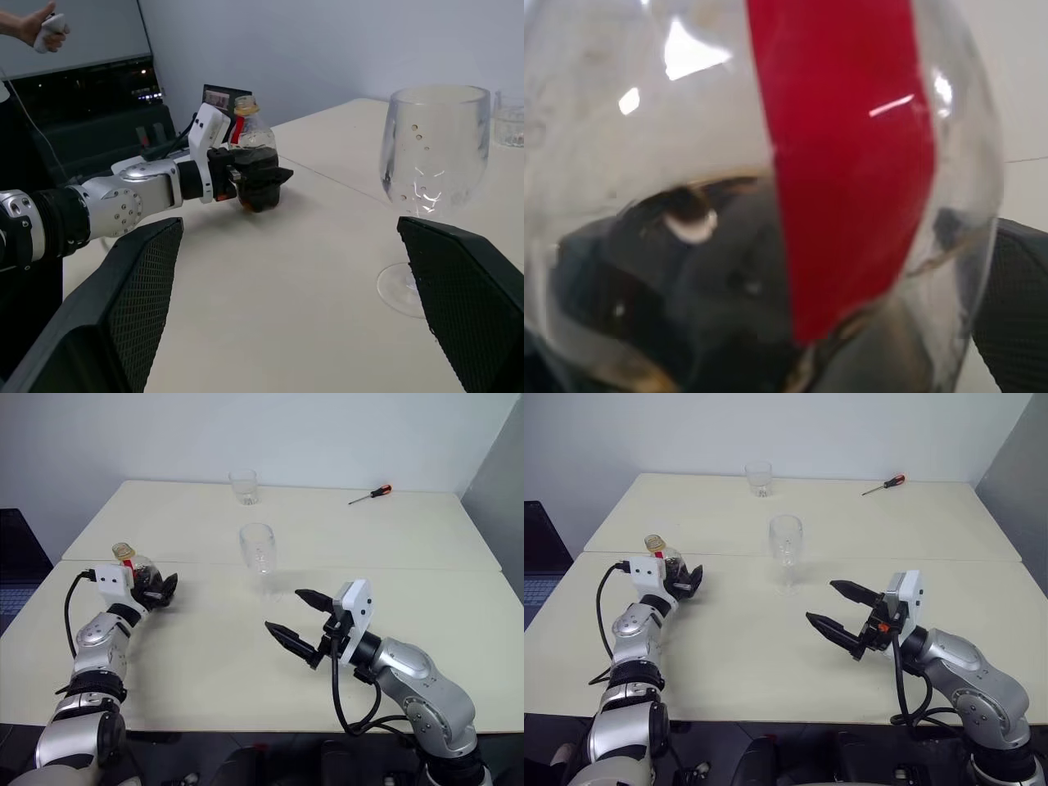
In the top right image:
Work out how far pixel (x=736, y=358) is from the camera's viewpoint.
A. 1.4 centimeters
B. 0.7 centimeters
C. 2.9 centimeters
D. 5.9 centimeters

D.

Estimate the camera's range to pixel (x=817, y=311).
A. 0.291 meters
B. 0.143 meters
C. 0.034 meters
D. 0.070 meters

D.

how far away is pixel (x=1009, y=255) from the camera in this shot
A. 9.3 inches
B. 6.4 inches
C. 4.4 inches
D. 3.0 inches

D.

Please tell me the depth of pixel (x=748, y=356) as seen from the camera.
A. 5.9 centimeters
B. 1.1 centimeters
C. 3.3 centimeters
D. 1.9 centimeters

A.

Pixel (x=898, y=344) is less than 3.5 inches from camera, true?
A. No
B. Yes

B.

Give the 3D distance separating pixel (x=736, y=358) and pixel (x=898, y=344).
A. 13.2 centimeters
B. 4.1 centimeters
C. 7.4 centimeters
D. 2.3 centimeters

D.

